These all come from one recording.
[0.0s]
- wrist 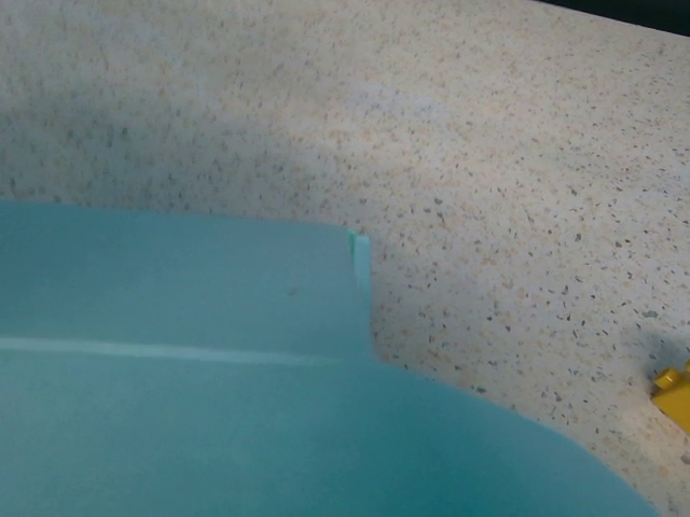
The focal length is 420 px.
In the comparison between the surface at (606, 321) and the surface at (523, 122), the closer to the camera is the surface at (606, 321).
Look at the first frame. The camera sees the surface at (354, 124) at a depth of 24.3 cm.
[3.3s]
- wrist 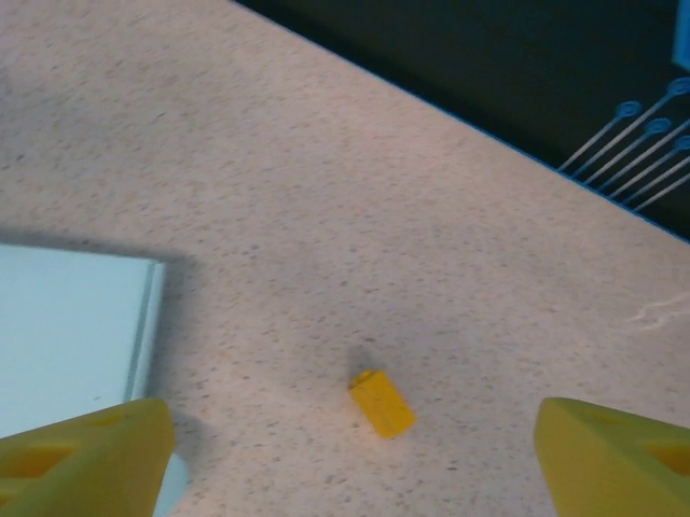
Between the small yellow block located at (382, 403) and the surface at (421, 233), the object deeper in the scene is the surface at (421, 233).
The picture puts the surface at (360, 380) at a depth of 27.2 cm.
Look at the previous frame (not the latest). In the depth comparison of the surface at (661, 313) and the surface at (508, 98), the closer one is the surface at (661, 313).
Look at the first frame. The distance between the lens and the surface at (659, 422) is 16.2 cm.
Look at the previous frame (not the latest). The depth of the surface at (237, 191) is 20.8 cm.
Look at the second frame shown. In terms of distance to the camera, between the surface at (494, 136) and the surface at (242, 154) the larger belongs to the surface at (494, 136).
